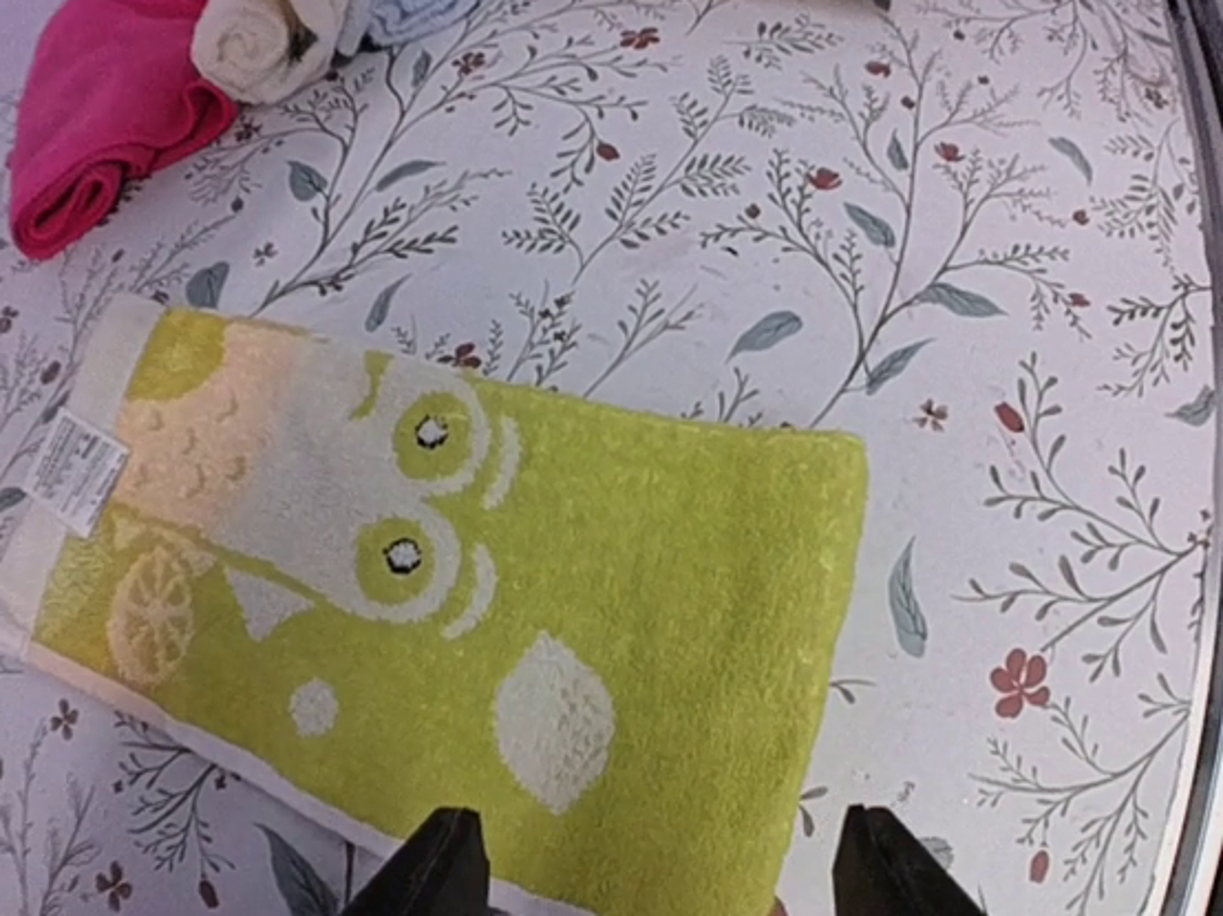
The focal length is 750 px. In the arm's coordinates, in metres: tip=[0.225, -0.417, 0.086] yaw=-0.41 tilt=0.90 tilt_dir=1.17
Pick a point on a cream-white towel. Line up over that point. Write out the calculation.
Cream-white towel: pixel (272, 20)
Going straight down, the gripper lands at: (666, 832)
Offset right in the picture ~ -0.166 m
Offset up in the picture ~ 0.287 m
Picture right, in the arm's axes = (cos(yaw), sin(yaw)) = (cos(-0.41), sin(-0.41)) = (0.917, -0.399)
Picture up, in the arm's axes = (-sin(yaw), cos(yaw)) = (0.399, 0.917)
Move = offset right * picture right + offset up * picture up = -0.166 * (0.917, -0.399) + 0.287 * (0.399, 0.917) = (-0.038, 0.329) m
Goal = tip + move = (0.225, -0.417) + (-0.038, 0.329) = (0.187, -0.088) m
Distance to move = sqrt((-0.038)**2 + 0.329**2) = 0.331 m
Already lined up (within 0.02 m)? 0.331 >= 0.02, so no
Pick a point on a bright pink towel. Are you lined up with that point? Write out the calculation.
Bright pink towel: pixel (115, 109)
Going straight down, the gripper lands at: (666, 832)
Offset right in the picture ~ -0.238 m
Offset up in the picture ~ 0.252 m
Picture right, in the arm's axes = (cos(yaw), sin(yaw)) = (cos(-0.41), sin(-0.41)) = (0.917, -0.399)
Picture up, in the arm's axes = (-sin(yaw), cos(yaw)) = (0.399, 0.917)
Move = offset right * picture right + offset up * picture up = -0.238 * (0.917, -0.399) + 0.252 * (0.399, 0.917) = (-0.118, 0.326) m
Goal = tip + move = (0.225, -0.417) + (-0.118, 0.326) = (0.107, -0.091) m
Distance to move = sqrt((-0.118)**2 + 0.326**2) = 0.347 m
Lined up (within 0.02 m)? 0.347 >= 0.02, so no
